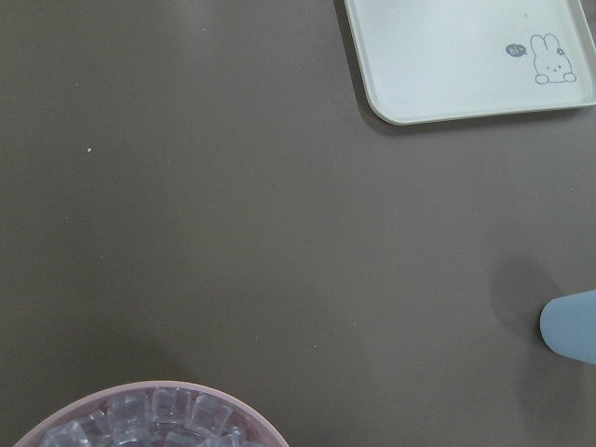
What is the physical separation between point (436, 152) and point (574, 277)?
7.84 inches

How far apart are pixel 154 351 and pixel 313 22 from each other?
348 mm

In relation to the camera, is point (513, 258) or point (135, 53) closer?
point (135, 53)

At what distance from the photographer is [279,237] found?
1.284ft

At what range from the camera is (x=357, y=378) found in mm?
384

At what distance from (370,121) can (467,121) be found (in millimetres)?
113

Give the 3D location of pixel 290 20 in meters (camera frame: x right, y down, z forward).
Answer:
(-0.008, -0.207, 0.436)

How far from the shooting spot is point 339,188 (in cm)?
41.4

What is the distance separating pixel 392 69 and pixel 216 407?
36.1cm

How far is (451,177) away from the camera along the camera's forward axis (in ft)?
1.46

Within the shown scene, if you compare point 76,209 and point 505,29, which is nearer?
point 76,209

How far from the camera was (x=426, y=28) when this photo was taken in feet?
1.55

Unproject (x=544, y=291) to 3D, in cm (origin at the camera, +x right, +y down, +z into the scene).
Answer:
(25.3, 6.8, 44.5)

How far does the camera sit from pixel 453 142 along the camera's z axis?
17.85 inches

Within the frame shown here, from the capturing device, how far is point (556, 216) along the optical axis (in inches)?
18.35

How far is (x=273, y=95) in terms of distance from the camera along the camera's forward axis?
0.42 m

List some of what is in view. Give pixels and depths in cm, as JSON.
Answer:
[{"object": "pink bowl", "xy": [148, 385], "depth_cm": 28.0}, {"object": "cup", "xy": [573, 325], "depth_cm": 39.7}]

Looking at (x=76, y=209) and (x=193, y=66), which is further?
(x=193, y=66)
